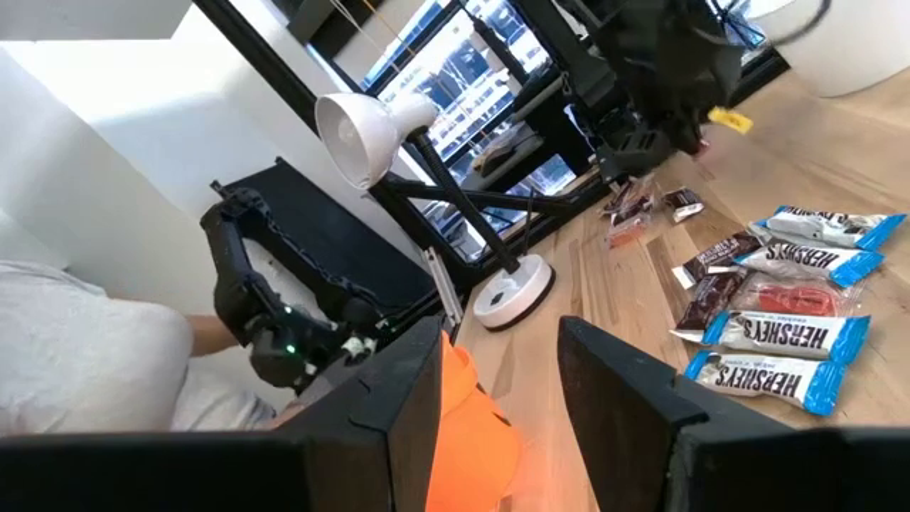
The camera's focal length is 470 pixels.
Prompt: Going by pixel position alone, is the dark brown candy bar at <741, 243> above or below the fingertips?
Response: above

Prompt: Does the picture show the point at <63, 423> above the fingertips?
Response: no

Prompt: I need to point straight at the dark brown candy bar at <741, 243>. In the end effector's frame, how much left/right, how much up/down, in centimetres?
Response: 22.5 cm to the right; 7.0 cm down

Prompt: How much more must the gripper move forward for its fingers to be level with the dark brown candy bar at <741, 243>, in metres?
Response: 0.272 m

